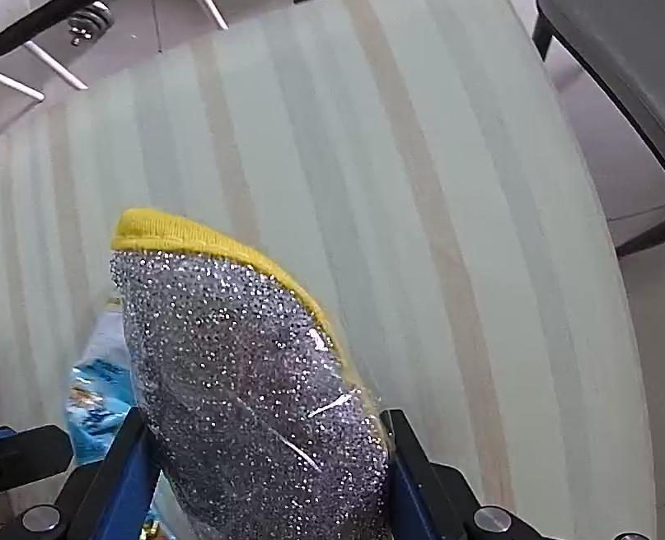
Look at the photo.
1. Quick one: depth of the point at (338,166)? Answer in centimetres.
Its depth is about 24.5 centimetres.
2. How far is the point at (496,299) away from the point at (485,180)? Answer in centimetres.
My estimate is 5.6 centimetres.
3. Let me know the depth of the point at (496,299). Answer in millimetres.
226 millimetres from the camera.
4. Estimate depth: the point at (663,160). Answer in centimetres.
It's 53.0 centimetres away.
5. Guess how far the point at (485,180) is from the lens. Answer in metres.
I'd estimate 0.234 metres.
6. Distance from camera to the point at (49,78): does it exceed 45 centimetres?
Yes.
